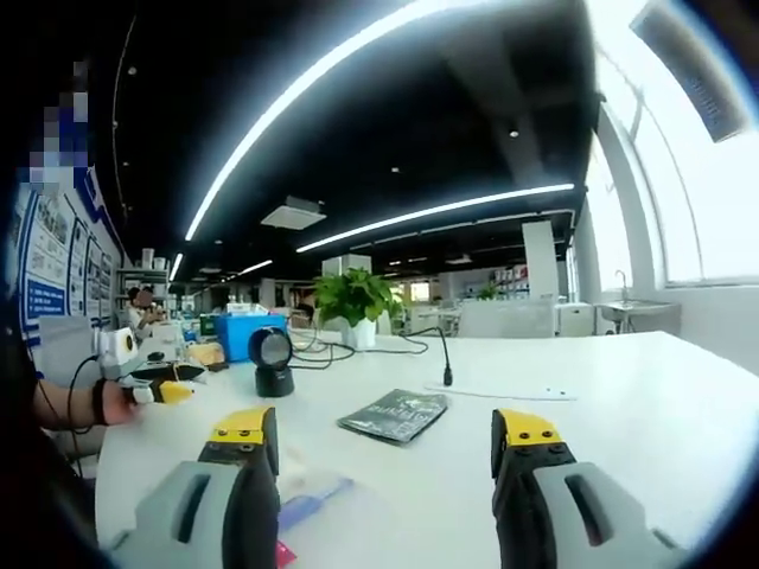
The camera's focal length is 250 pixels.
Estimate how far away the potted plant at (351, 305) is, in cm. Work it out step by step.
Real span ~ 24.9 cm
Edge pixels: (316, 289), (378, 317)
Span in the image = sqrt((378 - 316)**2 + (317 - 289)**2) = 68 px
Depth = focal length * real span / span in the image = 250 * 24.9 / 68 = 91.5 cm
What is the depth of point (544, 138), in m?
2.116
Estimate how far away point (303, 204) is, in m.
3.661
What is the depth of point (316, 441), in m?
0.270
